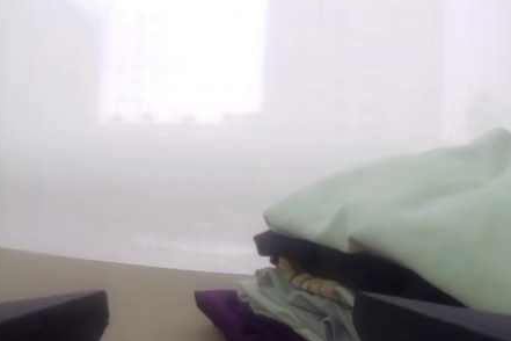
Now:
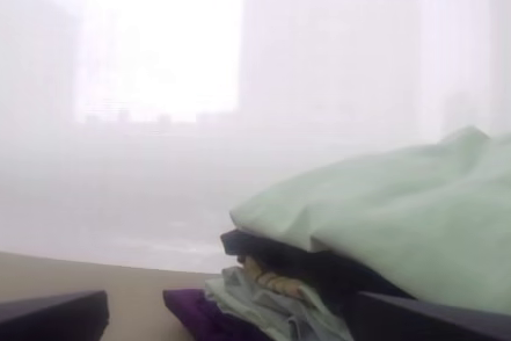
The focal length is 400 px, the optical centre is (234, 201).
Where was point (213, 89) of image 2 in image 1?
[242, 91]
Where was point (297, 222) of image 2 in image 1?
[334, 223]
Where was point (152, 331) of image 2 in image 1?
[182, 331]
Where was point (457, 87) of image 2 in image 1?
[483, 88]
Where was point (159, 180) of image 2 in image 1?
[188, 181]
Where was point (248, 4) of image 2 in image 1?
[276, 5]
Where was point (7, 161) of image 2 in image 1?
[35, 162]
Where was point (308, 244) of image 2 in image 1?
[346, 245]
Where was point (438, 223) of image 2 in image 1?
[475, 224]
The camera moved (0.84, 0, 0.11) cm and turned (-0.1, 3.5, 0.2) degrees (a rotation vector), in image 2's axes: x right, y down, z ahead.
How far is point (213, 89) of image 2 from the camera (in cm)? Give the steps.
Match in image 1: (242, 91)
Lens distortion: small
Corrected for the turn = (242, 91) rotated by (0.1, -3.5, -0.2) degrees = (217, 90)
Shift in x = 217 − 213 = 4 px, too small to triangulate
Depth by eye ≈ 65.1 cm
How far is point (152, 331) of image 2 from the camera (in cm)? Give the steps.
Match in image 1: (182, 331)
Lens distortion: too large to triangulate
Depth by eye ≈ 39.6 cm
